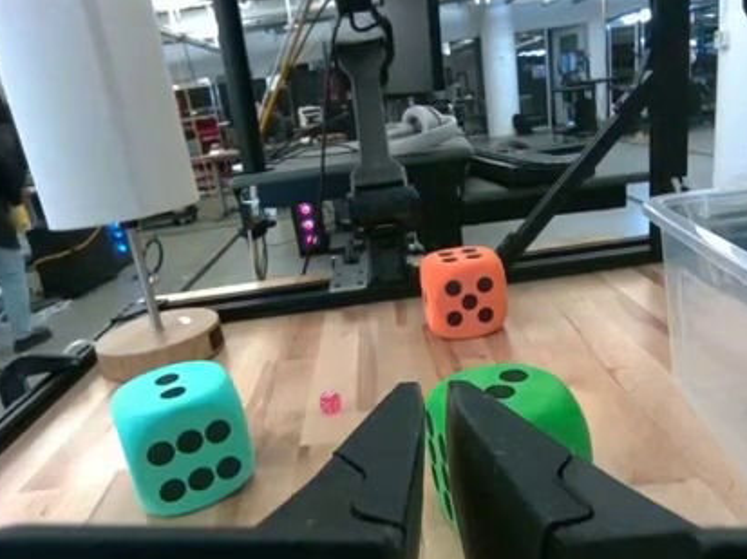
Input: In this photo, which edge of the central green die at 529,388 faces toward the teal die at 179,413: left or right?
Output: left
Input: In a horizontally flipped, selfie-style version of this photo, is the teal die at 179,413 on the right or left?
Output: right
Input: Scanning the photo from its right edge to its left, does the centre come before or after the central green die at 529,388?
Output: after
